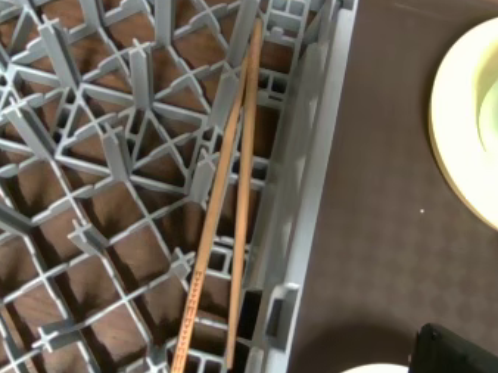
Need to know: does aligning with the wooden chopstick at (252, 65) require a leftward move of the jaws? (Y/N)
N

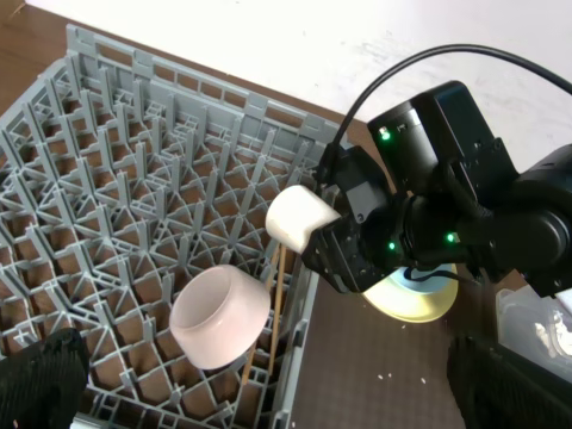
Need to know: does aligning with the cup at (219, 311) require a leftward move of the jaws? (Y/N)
Y

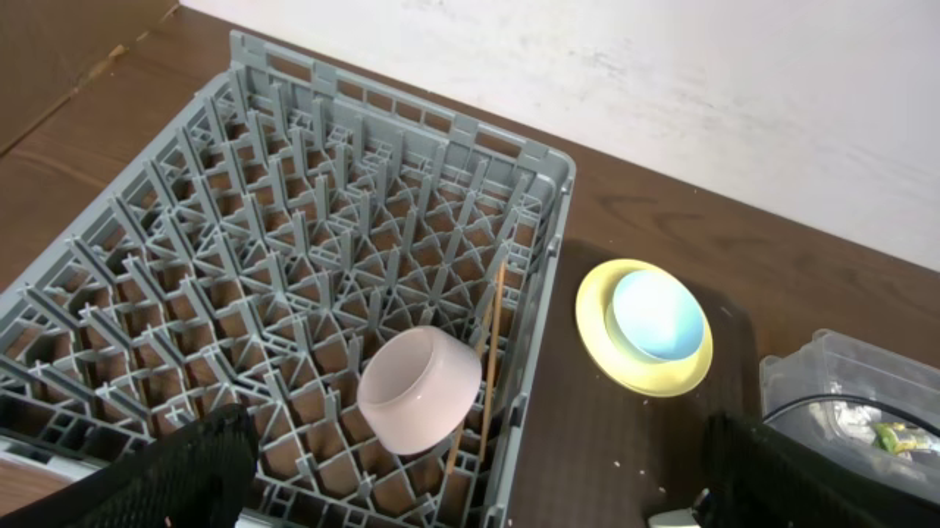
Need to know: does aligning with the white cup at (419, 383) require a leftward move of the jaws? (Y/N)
Y

